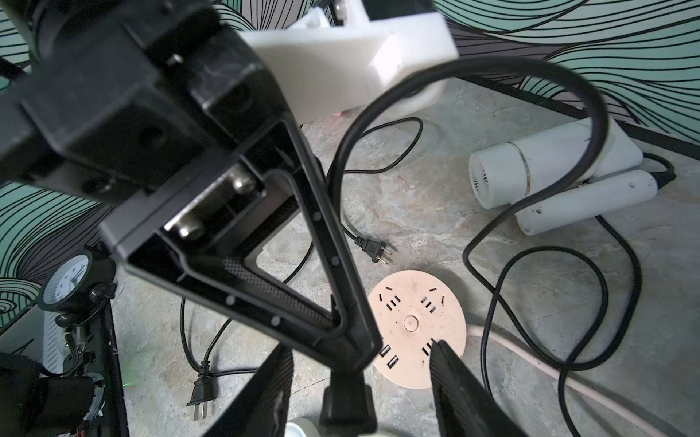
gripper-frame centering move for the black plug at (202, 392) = left: 19 cm, then down: 23 cm
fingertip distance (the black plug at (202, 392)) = 32 cm
